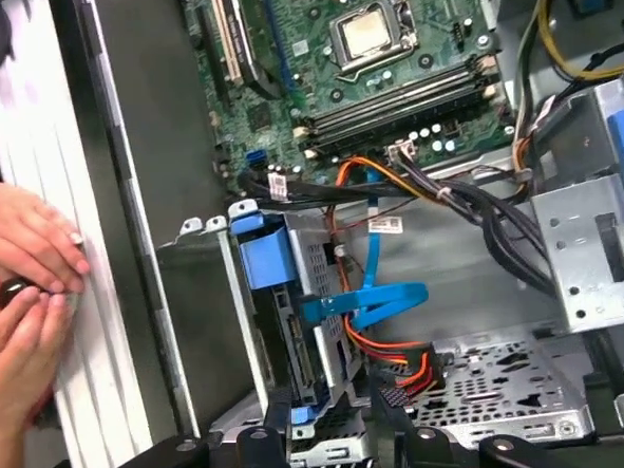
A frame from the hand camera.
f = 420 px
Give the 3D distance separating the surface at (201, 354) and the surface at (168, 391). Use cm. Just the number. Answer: 4.8
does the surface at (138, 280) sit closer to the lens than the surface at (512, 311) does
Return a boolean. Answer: True
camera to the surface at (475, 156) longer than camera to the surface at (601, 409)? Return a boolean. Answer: True
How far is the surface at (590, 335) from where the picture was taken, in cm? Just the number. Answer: 19.0
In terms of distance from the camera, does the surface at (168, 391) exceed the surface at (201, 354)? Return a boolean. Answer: False
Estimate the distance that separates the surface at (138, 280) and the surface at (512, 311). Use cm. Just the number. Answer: 27.9
